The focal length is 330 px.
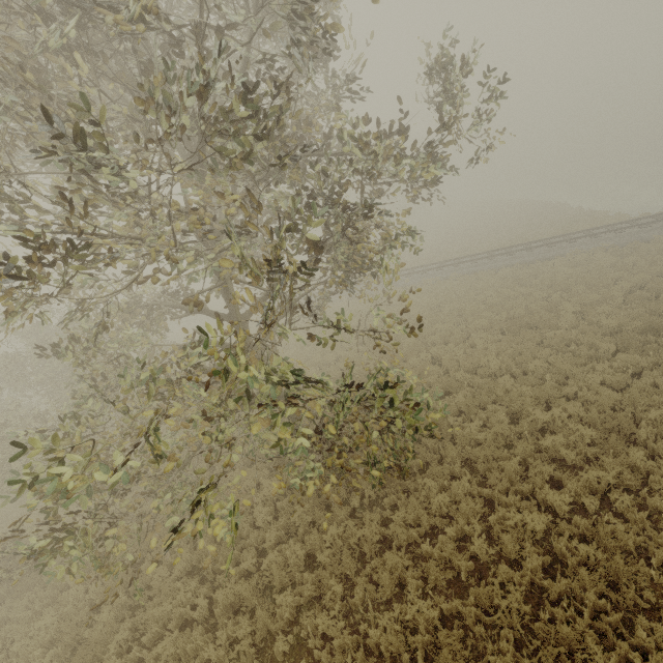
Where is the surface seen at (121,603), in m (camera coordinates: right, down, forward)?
(-5.26, 6.81, 8.30)

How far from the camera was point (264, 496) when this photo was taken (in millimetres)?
10109

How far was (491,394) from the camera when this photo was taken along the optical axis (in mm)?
10898

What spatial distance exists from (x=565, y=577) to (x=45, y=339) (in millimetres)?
19520

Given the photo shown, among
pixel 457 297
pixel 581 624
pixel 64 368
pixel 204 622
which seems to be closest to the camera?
pixel 581 624

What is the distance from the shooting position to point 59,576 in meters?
5.92

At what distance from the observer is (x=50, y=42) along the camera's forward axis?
11.9ft

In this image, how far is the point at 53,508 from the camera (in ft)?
21.0

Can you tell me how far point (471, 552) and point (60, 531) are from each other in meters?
8.13

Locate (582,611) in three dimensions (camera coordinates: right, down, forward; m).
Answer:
(4.32, 4.82, 5.71)

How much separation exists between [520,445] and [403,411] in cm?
580

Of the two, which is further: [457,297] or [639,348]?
[457,297]

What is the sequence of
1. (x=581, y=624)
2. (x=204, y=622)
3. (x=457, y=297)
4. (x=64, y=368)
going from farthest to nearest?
(x=457, y=297)
(x=64, y=368)
(x=204, y=622)
(x=581, y=624)

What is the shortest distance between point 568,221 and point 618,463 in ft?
89.5

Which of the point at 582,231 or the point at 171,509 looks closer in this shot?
the point at 171,509

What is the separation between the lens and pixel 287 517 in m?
8.95

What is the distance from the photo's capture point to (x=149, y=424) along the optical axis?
3609 mm

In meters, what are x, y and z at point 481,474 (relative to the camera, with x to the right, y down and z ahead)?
(3.99, 3.83, 8.84)

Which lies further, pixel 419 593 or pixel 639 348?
pixel 639 348

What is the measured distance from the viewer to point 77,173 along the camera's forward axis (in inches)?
212

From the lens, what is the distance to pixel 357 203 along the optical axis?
5887mm

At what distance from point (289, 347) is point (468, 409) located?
41.9 feet
